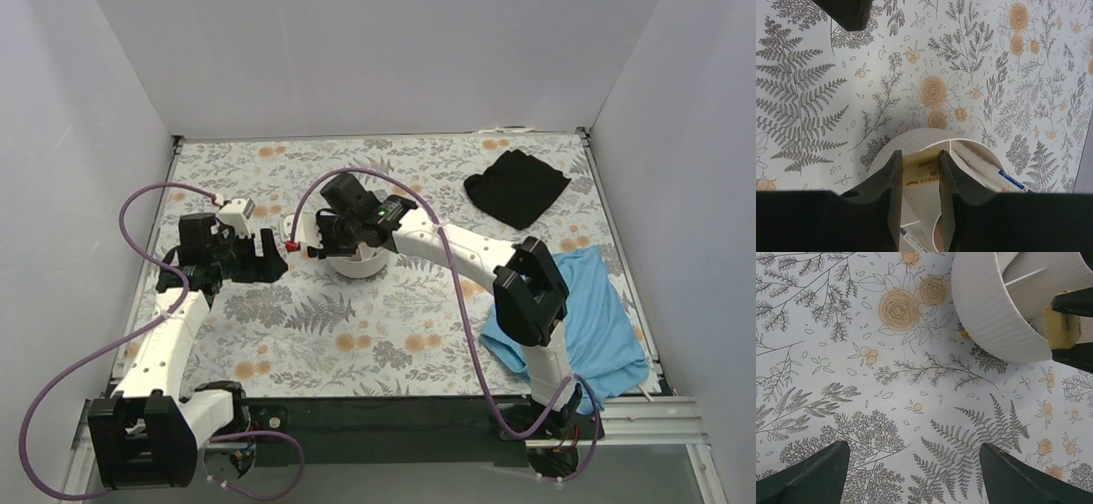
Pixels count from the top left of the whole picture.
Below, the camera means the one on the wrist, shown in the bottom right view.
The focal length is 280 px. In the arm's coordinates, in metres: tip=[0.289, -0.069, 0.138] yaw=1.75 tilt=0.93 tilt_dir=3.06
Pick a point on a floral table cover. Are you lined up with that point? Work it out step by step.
Floral table cover: pixel (800, 346)
Going straight down, the gripper lands at: (873, 434)
Gap right in the picture ≈ -0.063 m
Gap up in the picture ≈ 0.078 m
Picture right, in the arm's axes = (cos(yaw), sin(yaw)) = (cos(1.75), sin(1.75)) = (-0.178, 0.984)
Picture up, in the arm's axes = (-sin(yaw), cos(yaw)) = (-0.984, -0.178)
Move = gap right × picture right + gap up × picture up = -0.063 × (-0.178, 0.984) + 0.078 × (-0.984, -0.178) = (-0.066, -0.076) m
Goal = tip + move = (0.289, -0.069) + (-0.066, -0.076) = (0.223, -0.145) m
Distance to move = √((-0.066)² + (-0.076)²) = 0.101 m
Lined up (within 0.02 m)? 0.101 ≥ 0.02, so no
